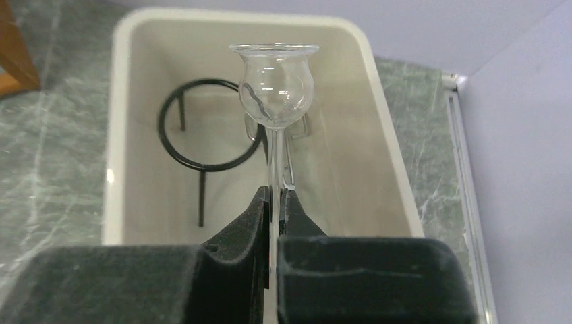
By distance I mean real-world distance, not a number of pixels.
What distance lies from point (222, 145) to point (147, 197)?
14.4 cm

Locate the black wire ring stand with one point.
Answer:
[168, 145]

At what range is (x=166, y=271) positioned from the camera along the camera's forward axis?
0.032m

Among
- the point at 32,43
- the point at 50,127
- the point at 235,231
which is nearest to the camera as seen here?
the point at 235,231

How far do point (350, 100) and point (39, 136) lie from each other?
13.35 inches

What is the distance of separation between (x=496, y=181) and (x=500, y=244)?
0.089 metres

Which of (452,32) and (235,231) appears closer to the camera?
(235,231)

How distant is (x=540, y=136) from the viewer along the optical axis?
0.365 m

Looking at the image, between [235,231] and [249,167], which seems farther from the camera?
[249,167]

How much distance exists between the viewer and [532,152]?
37.3cm

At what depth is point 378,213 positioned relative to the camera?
0.836 ft

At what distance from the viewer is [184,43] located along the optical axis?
25.9cm

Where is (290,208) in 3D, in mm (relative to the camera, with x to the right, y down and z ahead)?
(0, 19, 115)

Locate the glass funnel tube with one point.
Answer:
(274, 77)

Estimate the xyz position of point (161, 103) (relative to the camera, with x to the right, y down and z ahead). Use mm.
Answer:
(-121, -53, 271)

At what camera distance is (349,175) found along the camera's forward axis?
0.304 meters

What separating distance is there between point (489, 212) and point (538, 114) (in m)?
0.148

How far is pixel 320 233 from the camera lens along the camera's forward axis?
9.1 cm

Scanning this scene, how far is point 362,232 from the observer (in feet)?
0.940

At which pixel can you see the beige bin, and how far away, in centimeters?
[384,121], 24.4 centimeters
